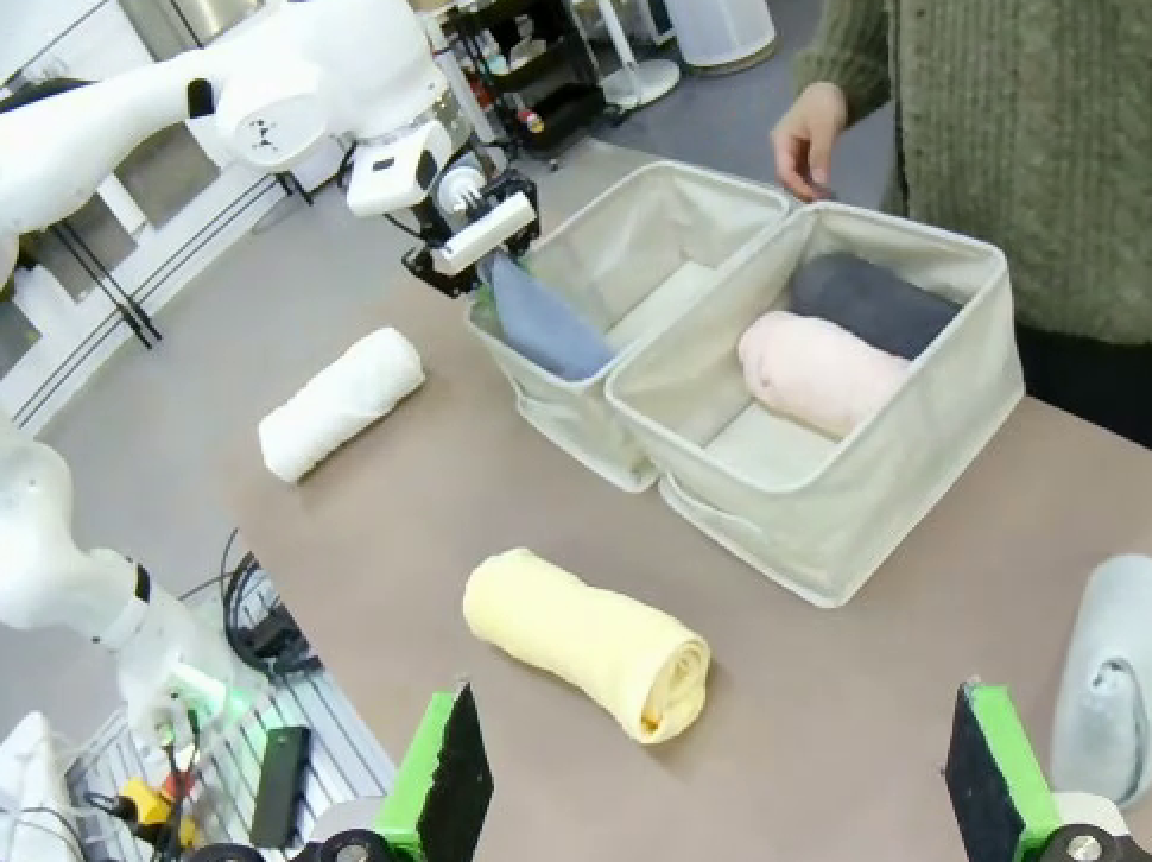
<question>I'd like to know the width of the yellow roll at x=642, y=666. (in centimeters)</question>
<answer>7.5</answer>
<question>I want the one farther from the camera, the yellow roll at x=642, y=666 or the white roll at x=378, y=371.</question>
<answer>white roll</answer>
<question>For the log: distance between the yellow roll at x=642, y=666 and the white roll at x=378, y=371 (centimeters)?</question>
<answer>56.1</answer>
